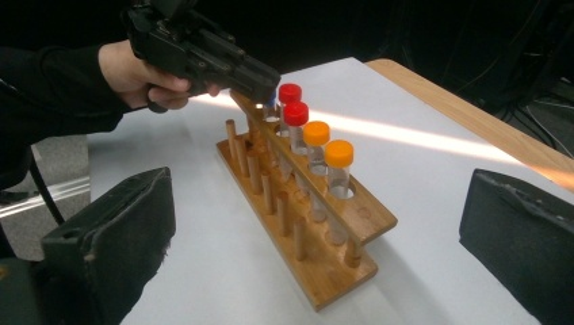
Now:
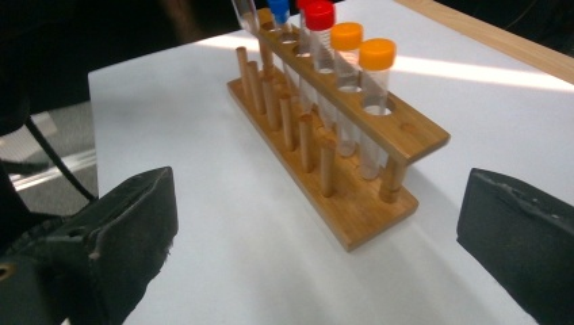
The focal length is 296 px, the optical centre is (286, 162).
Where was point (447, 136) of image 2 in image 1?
[395, 220]
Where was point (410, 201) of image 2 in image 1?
[371, 265]
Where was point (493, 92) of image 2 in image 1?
[448, 161]
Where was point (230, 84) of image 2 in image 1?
[219, 145]
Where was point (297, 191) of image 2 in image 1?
[274, 251]
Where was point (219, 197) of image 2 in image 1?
[205, 255]
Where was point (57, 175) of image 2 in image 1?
[39, 205]
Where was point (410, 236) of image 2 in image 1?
[371, 297]
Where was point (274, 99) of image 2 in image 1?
[256, 170]
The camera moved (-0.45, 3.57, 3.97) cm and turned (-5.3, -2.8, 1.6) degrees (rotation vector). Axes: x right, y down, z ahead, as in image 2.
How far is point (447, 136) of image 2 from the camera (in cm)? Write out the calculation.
In image 1: (395, 220)
Lens distortion: small
Corrected for the turn = (395, 220) rotated by (5.3, 2.8, -1.6) degrees = (411, 190)
Disparity in y = 190 - 136 = 54 px
Pixels from centre = 190 - 162 = 28 px
Depth = (focal length * move down - pixels from centre * move ahead) / disparity = (296 * 3.57 - 28 * 3.97) / 54 = (1056.72 - 111.16) / 54 = 945.56 / 54 = 17.5 cm
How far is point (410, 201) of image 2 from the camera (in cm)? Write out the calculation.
In image 1: (371, 265)
Lens distortion: small
Corrected for the turn = (371, 265) rotated by (5.3, 2.8, -1.6) degrees = (387, 234)
Disparity in y = 234 - 201 = 33 px
Pixels from centre = 234 - 162 = 72 px
Depth = (focal length * move down - pixels from centre * move ahead) / disparity = (296 * 3.57 - 72 * 3.97) / 33 = (1056.72 - 285.84) / 33 = 770.88 / 33 = 23.4 cm
